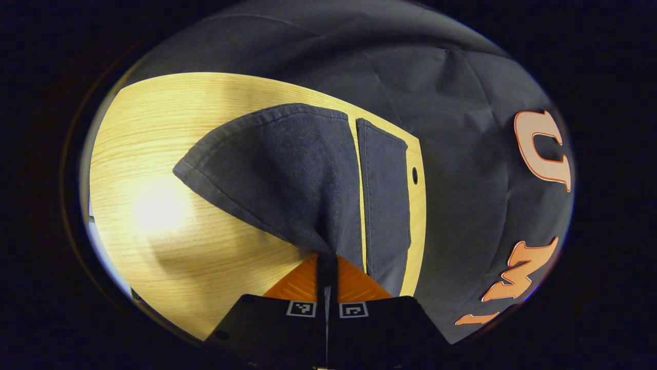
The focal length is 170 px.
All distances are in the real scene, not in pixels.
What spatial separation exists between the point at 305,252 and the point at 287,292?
0.10 m

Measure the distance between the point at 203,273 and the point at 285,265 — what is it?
89 millimetres

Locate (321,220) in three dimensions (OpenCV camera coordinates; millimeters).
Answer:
(-8, 39, 181)

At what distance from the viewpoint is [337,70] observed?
0.51 m

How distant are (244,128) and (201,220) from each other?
0.10 metres

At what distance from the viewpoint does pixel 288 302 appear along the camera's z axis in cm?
6.3

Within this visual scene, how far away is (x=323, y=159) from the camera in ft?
0.62

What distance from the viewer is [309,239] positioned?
0.16 m

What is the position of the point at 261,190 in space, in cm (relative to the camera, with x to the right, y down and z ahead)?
(-6.0, 0.1, 13.9)

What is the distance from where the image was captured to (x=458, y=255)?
450 millimetres

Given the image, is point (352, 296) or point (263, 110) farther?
point (263, 110)

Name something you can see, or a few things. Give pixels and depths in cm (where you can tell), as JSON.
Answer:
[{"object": "table", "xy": [154, 154]}, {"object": "jeans", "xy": [287, 174], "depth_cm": 15.8}]

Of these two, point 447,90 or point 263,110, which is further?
point 447,90

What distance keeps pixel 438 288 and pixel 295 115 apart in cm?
90.7

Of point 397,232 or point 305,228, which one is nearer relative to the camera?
point 305,228

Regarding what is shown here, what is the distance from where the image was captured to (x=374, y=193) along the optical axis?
288 millimetres

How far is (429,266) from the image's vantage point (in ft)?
1.90

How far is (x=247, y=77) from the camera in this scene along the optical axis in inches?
5.05
